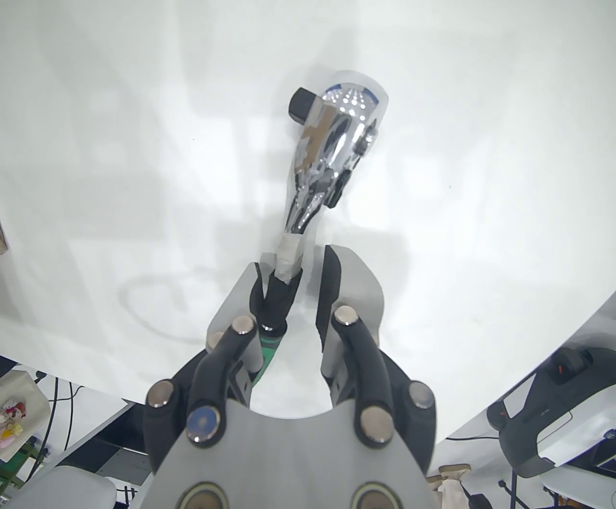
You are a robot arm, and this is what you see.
In this picture, how far from the camera is the chrome ratchet wrench at x=332, y=136? A rough figure will do.
Roughly 8 centimeters from the viewpoint.
How far away from the viewer does pixel x=91, y=252 sit? A rough figure will do.
About 14 centimeters from the camera.
If I'm looking through this camera, how far away is pixel x=481, y=462? A rough figure will do.
148 centimeters, roughly.
Distance of pixel x=57, y=212 from camera < 8 centimeters? Answer yes or no.
no
